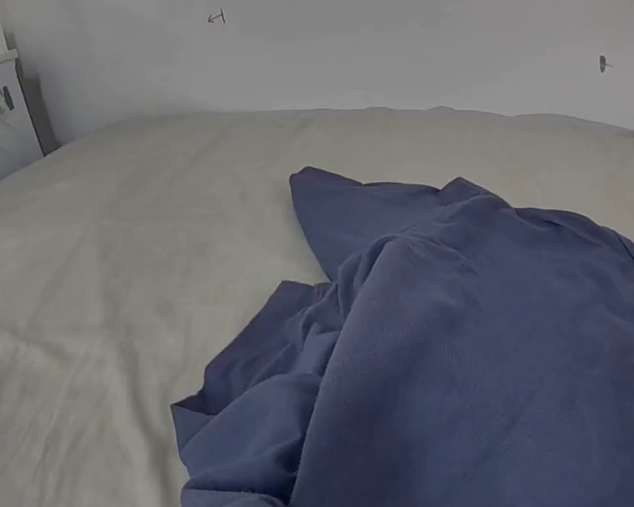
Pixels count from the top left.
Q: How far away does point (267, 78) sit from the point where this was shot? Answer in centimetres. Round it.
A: around 104 centimetres
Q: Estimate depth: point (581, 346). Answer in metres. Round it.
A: around 0.21 metres
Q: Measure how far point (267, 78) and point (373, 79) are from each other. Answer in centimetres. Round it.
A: around 27 centimetres
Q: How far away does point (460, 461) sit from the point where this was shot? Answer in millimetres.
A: around 155 millimetres
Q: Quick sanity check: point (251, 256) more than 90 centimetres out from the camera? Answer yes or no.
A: no
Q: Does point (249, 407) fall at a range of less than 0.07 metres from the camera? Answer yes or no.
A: no
